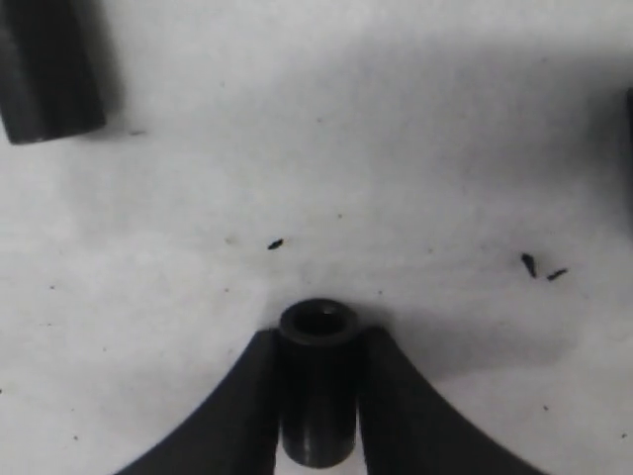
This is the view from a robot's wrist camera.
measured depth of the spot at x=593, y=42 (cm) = 8.7
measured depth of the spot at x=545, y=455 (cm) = 12.3
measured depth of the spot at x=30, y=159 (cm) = 10.4
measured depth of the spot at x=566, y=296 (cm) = 10.6
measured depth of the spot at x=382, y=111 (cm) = 9.4
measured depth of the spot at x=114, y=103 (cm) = 9.8
